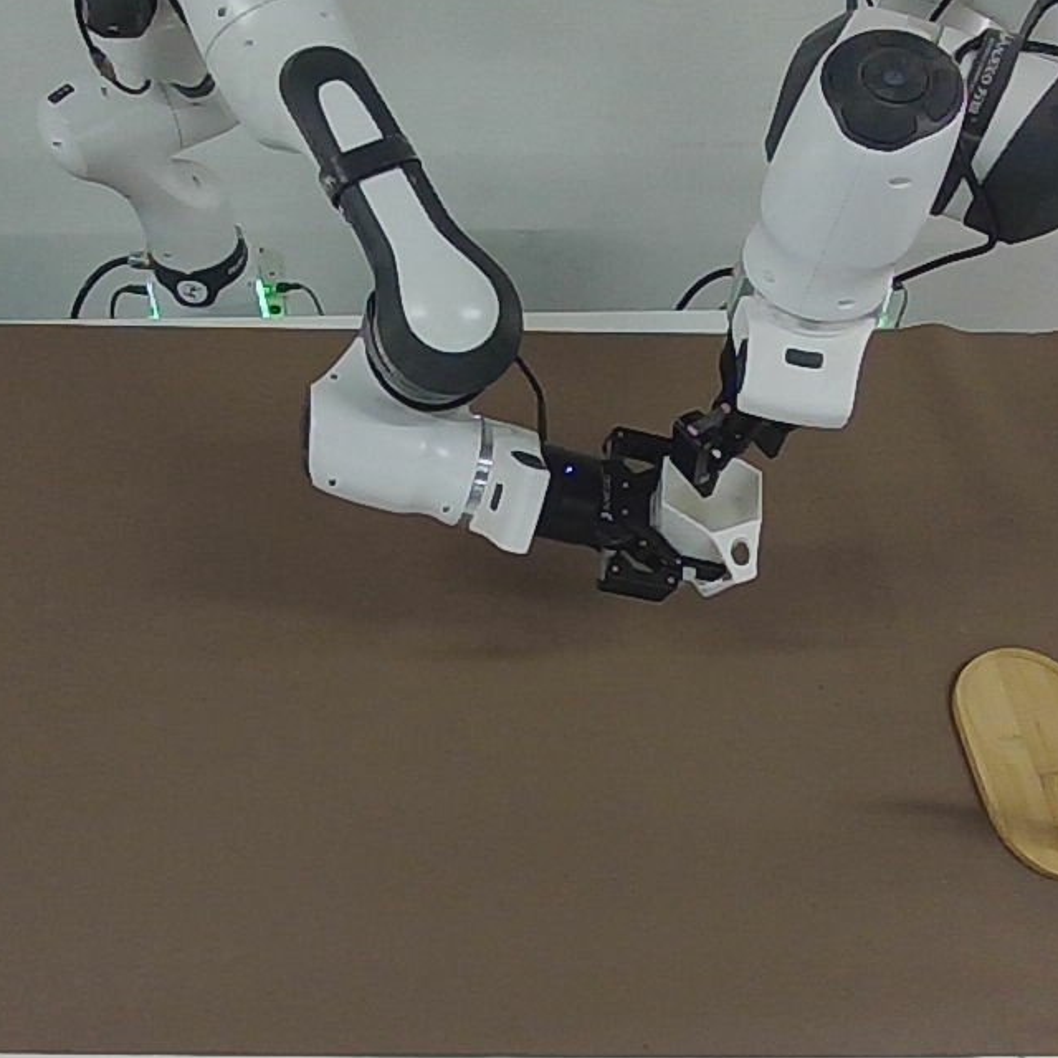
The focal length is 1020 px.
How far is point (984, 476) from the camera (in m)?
1.11
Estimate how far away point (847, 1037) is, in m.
0.79
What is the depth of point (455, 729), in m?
0.94
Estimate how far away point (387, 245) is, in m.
0.67
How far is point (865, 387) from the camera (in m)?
0.58
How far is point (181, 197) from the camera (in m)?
1.18
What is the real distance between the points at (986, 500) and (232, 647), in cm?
80.4
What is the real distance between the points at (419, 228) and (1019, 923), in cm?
73.3
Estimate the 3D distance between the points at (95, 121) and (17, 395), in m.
0.32
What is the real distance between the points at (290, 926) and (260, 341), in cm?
68.7
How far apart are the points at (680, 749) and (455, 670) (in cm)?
22.3
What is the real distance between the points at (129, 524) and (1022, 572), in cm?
92.7
